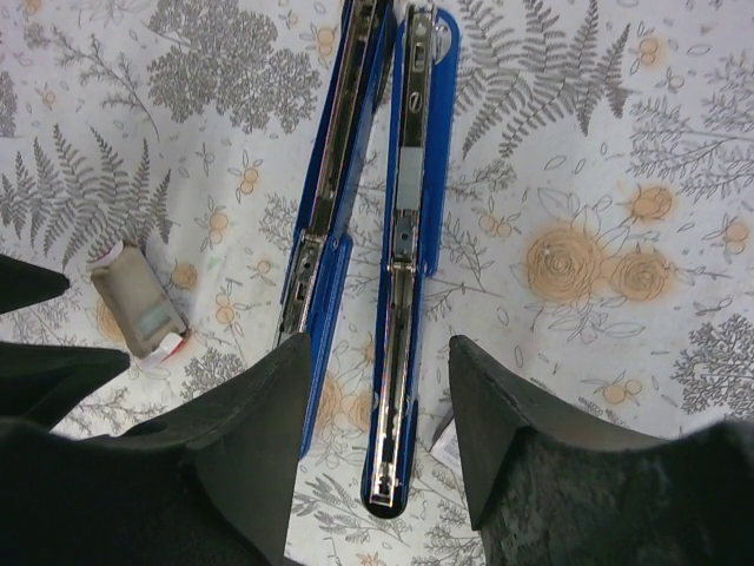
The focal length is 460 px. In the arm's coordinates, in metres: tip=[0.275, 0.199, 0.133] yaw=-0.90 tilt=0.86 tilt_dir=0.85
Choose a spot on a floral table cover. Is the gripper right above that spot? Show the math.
Floral table cover: at (158, 120)
Where the gripper would land: (421, 316)
Offset right in the picture ~ -0.177 m
Offset up in the picture ~ 0.125 m
Picture right, in the arm's axes = (cos(yaw), sin(yaw)) = (cos(-0.90), sin(-0.90)) = (0.622, -0.783)
Picture up, in the arm's axes = (-sin(yaw), cos(yaw)) = (0.783, 0.622)
Move = offset right * picture right + offset up * picture up = -0.177 * (0.622, -0.783) + 0.125 * (0.783, 0.622) = (-0.012, 0.216) m
Target = tip + move = (0.275, 0.199) + (-0.012, 0.216) = (0.263, 0.415) m
Distance to move = sqrt((-0.012)**2 + 0.216**2) = 0.216 m
Lined up (within 0.02 m)? 0.216 >= 0.02, so no
